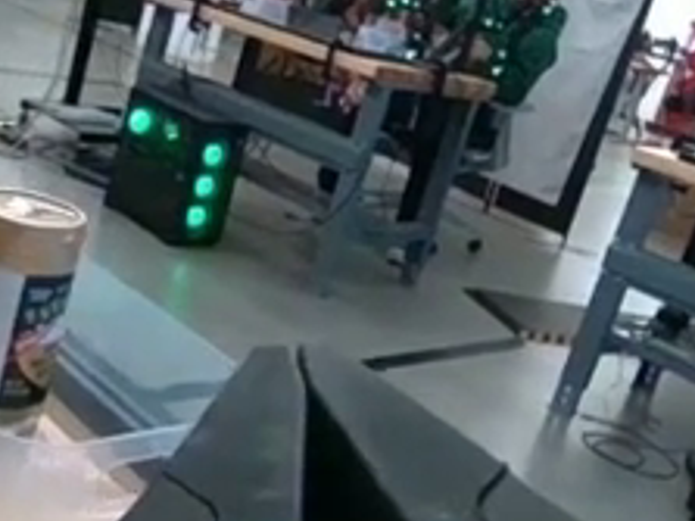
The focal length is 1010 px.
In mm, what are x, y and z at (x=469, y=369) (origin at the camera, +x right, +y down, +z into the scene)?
(372, 348, 3358)

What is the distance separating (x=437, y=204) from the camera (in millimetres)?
4138

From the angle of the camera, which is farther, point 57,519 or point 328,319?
point 328,319

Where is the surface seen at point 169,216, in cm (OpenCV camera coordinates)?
(-66.2, -16.1, 369.3)

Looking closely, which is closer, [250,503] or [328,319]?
[250,503]

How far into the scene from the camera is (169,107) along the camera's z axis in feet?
11.985

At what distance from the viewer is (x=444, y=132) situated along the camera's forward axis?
159.66 inches

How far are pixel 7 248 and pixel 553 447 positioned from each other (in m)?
2.663

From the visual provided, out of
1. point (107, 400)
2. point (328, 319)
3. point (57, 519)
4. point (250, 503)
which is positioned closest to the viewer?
point (250, 503)

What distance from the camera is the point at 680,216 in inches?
122.57

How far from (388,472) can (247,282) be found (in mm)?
3438

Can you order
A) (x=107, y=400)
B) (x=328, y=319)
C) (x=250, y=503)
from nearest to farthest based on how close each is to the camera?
(x=250, y=503) → (x=107, y=400) → (x=328, y=319)

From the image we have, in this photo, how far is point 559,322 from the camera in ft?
13.765

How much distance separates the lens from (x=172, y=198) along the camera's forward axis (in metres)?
3.677

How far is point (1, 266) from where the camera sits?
0.453 metres

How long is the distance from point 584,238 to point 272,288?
7.841 ft

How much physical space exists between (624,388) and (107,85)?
2.887 m

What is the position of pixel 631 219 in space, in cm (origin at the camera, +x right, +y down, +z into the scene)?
(78.3, -11.6, 302.0)

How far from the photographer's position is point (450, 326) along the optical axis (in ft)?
12.229

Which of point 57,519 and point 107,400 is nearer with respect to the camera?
point 57,519

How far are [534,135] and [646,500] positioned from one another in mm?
2447

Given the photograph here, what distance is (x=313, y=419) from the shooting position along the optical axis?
3.56 inches

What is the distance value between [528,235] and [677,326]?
229.0cm
